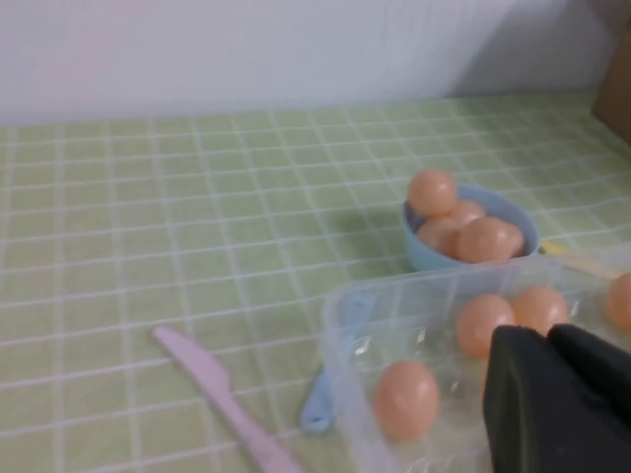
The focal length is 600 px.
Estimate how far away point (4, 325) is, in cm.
48.3
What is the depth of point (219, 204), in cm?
62.7
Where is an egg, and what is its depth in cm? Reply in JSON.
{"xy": [404, 397], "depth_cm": 40.3}
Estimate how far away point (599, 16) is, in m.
0.836
